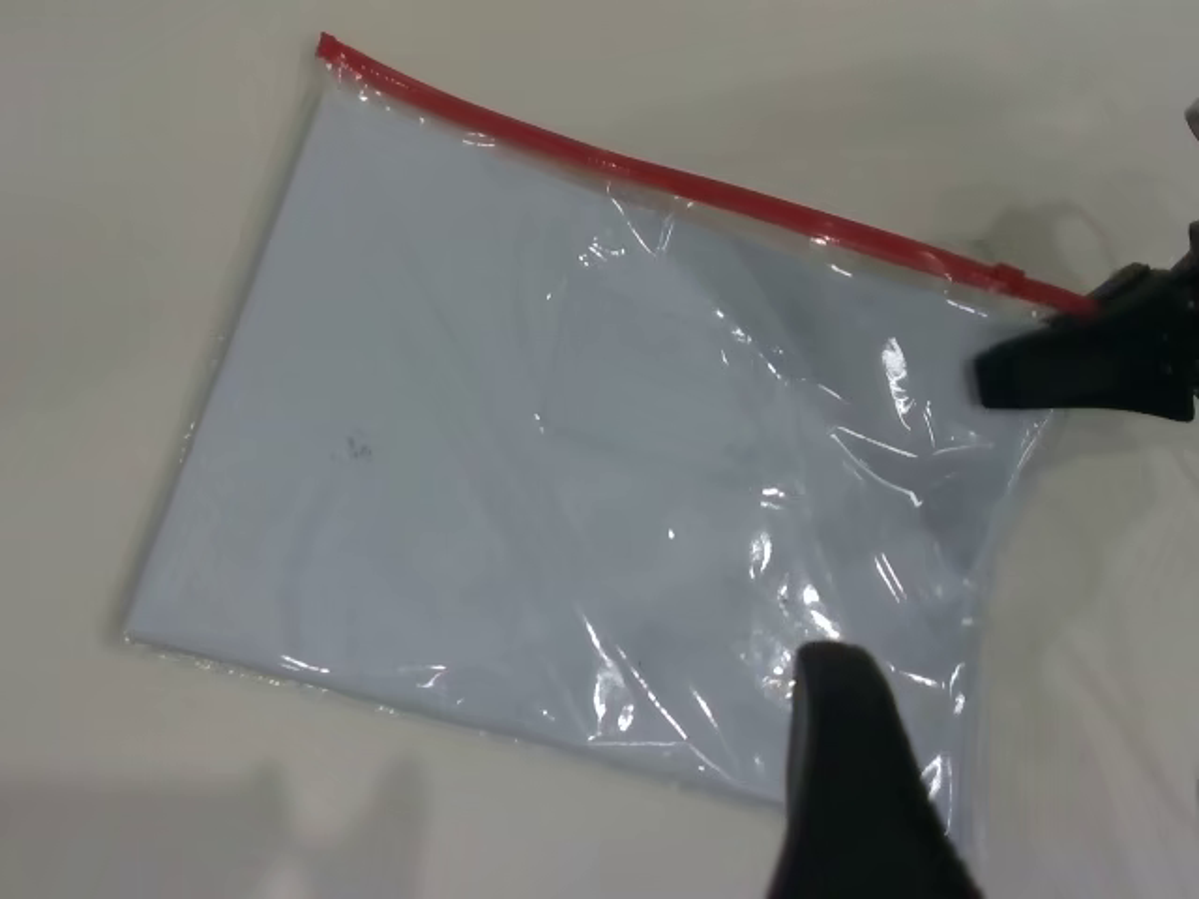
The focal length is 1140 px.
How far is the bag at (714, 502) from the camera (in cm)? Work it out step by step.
Actual size ≈ 29.0 cm
Endpoints: (228, 337), (980, 593)
Size in the image = √((980 - 228)² + (593 - 337)²) = 794 px
Depth = focal length · actual size / size in the image = 1140 · 29.0 / 794 = 41.6 cm
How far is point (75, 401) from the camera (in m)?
0.37
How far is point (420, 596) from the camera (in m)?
0.39
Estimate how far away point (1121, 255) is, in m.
0.50
